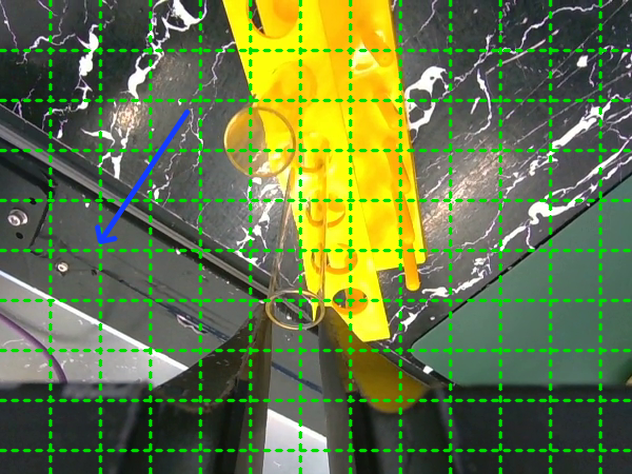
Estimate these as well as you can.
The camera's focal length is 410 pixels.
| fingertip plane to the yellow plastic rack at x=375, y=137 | 6in. |
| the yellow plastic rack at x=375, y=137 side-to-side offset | 2in to the right. |
